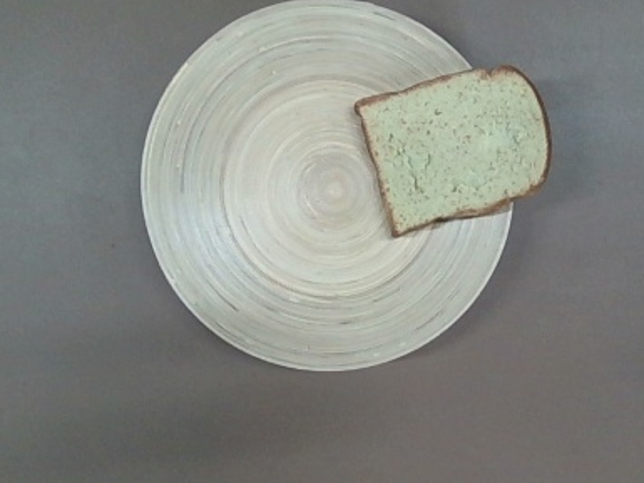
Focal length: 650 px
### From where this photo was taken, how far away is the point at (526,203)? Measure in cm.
54.8 centimetres

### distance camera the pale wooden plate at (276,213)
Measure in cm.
57.0 centimetres

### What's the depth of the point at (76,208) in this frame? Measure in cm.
60.1 centimetres

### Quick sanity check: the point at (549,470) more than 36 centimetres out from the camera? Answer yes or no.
yes

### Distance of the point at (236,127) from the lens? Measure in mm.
560 millimetres

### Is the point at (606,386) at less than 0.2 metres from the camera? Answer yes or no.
no

